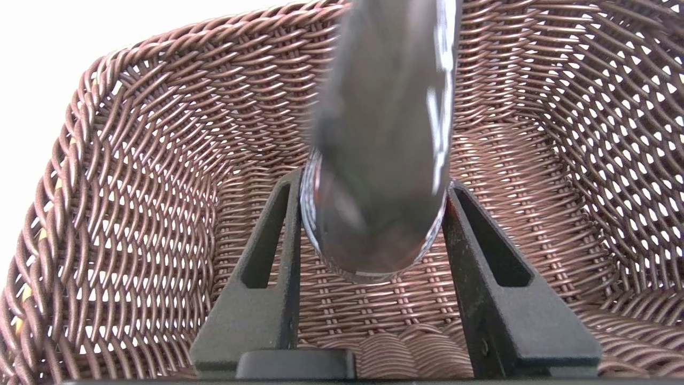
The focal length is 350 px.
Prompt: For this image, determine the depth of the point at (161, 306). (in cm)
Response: 17.7cm from the camera.

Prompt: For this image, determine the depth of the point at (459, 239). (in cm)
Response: 10.0cm from the camera.

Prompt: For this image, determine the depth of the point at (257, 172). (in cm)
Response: 25.0cm from the camera.

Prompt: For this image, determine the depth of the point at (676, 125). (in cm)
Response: 15.5cm from the camera.

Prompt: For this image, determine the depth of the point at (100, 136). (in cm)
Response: 17.0cm from the camera.

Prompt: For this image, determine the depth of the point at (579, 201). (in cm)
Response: 20.8cm from the camera.

